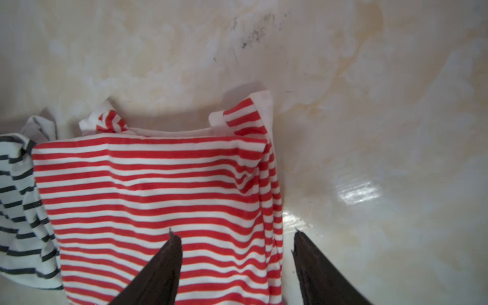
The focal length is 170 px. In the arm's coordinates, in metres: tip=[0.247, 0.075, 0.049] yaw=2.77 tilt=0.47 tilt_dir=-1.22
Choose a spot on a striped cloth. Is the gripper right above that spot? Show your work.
Striped cloth: at (124, 184)
Spot straight below the gripper: (246, 221)
Error right in the picture ≈ -0.100 m
Error up in the picture ≈ 0.016 m
Picture right, in the arm's axes = (cos(yaw), sin(yaw)) = (cos(2.77), sin(2.77)) = (-0.932, 0.363)
Picture up, in the arm's axes = (-sin(yaw), cos(yaw)) = (-0.363, -0.932)
Move = error right × picture right + error up × picture up = -0.100 × (-0.932, 0.363) + 0.016 × (-0.363, -0.932) = (0.087, -0.051) m
New position = tip + move = (0.247, 0.075) + (0.087, -0.051) = (0.334, 0.024) m
Distance to move = √(0.087² + (-0.051)²) = 0.101 m
Lined up (within 0.02 m)? 0.101 ≥ 0.02, so no
